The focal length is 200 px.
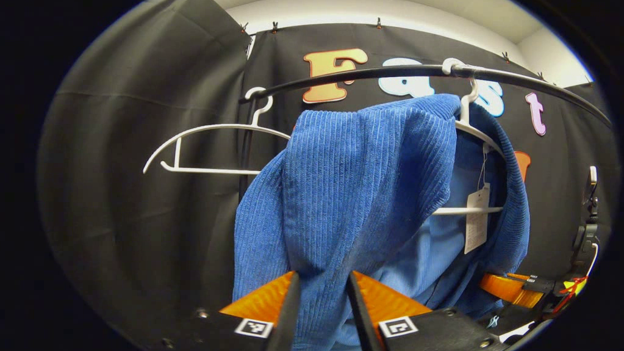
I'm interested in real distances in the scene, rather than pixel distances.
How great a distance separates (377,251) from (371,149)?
0.09 m

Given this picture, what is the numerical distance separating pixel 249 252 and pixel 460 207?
0.21m

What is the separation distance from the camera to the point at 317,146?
0.12 m

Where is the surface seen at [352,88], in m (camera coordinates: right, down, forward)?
(0.145, -0.369, 0.656)

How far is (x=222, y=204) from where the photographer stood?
0.70 m

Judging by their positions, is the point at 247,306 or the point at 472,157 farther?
the point at 472,157

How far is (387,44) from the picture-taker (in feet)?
2.06

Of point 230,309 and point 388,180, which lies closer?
point 230,309

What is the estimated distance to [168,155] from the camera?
491 millimetres

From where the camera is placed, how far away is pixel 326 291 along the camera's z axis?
11.4cm

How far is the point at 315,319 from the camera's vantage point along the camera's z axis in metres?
0.11

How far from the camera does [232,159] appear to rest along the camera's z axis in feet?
2.45

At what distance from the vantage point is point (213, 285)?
622 mm

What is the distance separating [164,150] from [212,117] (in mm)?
253

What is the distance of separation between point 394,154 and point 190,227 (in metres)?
0.70

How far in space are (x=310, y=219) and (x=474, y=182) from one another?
188mm

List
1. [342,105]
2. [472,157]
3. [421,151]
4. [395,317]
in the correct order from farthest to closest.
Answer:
[342,105] > [472,157] > [421,151] > [395,317]

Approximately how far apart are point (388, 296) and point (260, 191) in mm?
114

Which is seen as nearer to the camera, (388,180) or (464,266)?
(388,180)

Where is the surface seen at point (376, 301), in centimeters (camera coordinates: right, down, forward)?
(3.4, 8.0, 8.4)

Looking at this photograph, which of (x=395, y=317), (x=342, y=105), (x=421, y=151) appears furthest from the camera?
(x=342, y=105)

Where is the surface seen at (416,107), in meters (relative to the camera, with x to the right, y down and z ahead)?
(0.072, -0.055, 0.117)

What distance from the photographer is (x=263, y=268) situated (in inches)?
4.93
